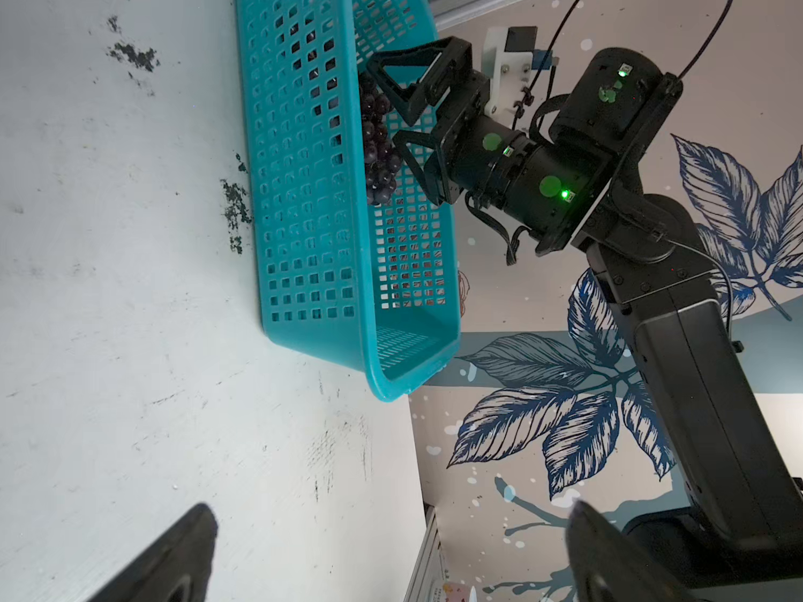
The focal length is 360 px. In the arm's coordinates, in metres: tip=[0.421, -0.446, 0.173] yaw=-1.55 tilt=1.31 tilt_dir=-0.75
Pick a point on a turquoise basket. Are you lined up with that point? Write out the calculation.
Turquoise basket: pixel (356, 264)
Spot straight below the gripper: (42, 487)
Offset right in the image ≈ 0.066 m
Offset up in the image ≈ 0.102 m
Image right, in the arm's axes = (cos(yaw), sin(yaw)) = (cos(-1.55), sin(-1.55)) = (0.021, -1.000)
Image up, in the arm's axes = (-sin(yaw), cos(yaw)) = (1.000, 0.021)
Move = offset right * image right + offset up * image up = 0.066 * (0.021, -1.000) + 0.102 * (1.000, 0.021) = (0.103, -0.064) m
Target = tip + move = (0.421, -0.446) + (0.103, -0.064) = (0.524, -0.510) m
Length of the move = sqrt(0.103^2 + (-0.064)^2) = 0.121 m
Lined up (within 0.02 m)? 0.121 >= 0.02, so no
